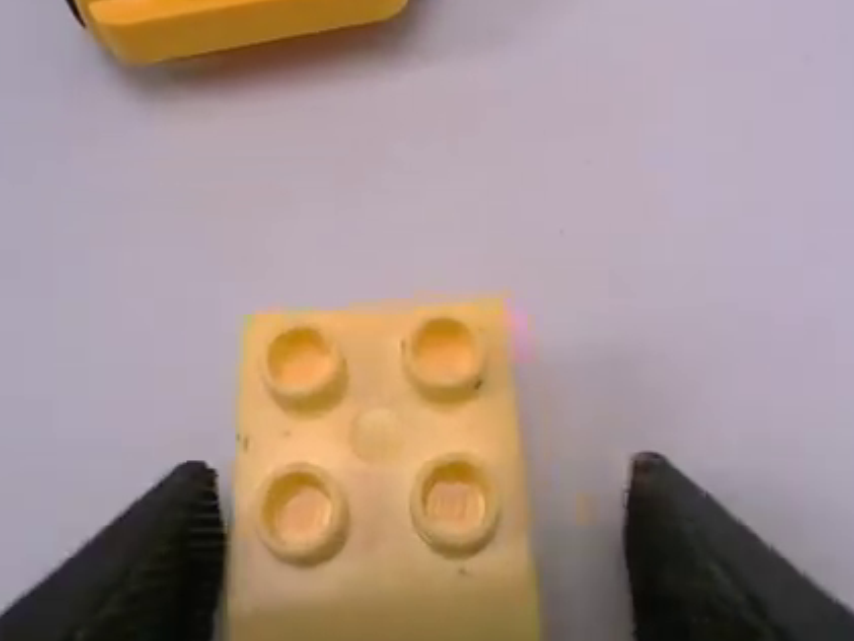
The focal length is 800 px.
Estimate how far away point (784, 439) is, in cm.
10.7
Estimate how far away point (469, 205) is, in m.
0.127
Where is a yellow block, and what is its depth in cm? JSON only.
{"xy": [380, 550], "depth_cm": 8.1}
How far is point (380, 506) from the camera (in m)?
0.083
